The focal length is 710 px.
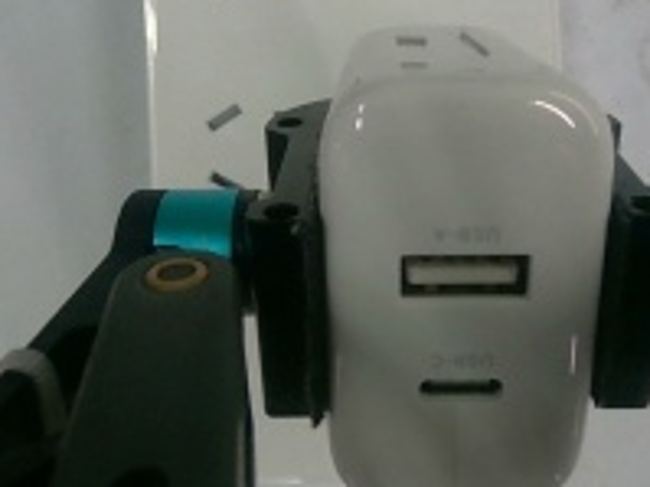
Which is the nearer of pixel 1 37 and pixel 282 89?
pixel 282 89

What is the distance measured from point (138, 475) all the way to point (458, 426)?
5.0 cm

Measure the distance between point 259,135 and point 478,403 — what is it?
78 mm

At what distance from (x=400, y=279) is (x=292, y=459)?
76 mm

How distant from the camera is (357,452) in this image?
0.316ft

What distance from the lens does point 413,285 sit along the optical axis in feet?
0.28

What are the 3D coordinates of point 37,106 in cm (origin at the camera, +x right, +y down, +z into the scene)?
(-7.3, -3.5, 18.5)

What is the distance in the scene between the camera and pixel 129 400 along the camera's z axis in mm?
61

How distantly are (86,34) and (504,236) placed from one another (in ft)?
0.46

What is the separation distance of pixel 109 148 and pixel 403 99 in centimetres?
12.3

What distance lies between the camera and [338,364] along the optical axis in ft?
0.30

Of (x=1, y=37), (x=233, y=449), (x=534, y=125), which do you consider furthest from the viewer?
(x=1, y=37)

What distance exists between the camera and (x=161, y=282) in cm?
7.7

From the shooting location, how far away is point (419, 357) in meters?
0.09

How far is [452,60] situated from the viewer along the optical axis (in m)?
0.09

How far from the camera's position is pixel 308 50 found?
0.14 m

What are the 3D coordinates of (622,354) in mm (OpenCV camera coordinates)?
(38, 14, 88)

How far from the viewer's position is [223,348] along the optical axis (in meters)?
0.07

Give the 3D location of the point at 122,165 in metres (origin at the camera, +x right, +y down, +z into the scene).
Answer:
(-0.051, -0.020, 0.183)

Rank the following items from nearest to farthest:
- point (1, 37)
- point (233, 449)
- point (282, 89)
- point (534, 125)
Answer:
point (233, 449), point (534, 125), point (282, 89), point (1, 37)

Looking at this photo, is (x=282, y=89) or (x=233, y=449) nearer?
(x=233, y=449)

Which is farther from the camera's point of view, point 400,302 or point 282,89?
point 282,89

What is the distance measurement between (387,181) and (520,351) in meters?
0.03
